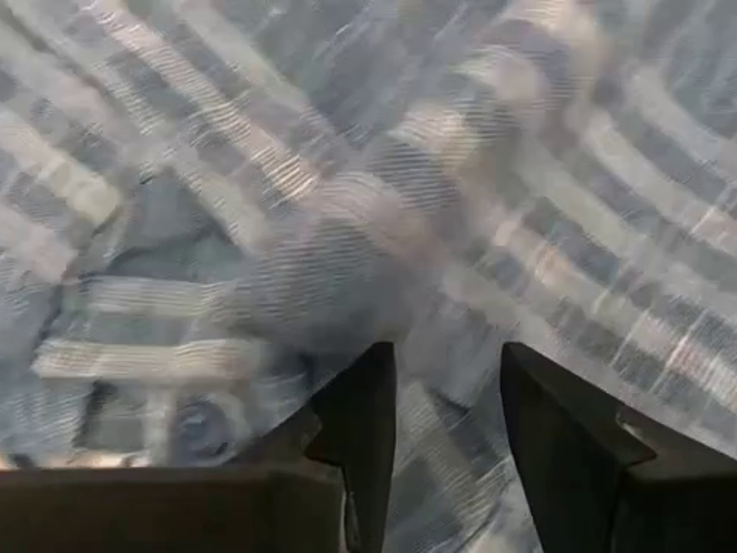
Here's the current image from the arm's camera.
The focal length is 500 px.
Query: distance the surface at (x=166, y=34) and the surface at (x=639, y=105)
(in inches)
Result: ~4.9 in.
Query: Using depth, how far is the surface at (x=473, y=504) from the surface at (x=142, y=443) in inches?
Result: ~3.1 in.
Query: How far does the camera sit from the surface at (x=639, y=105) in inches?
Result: ~5.1 in.
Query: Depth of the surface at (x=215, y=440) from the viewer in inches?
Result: ~4.8 in.
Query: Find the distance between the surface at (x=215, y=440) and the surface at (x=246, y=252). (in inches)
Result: ~1.8 in.
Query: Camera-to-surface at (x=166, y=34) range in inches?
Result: ~5.2 in.
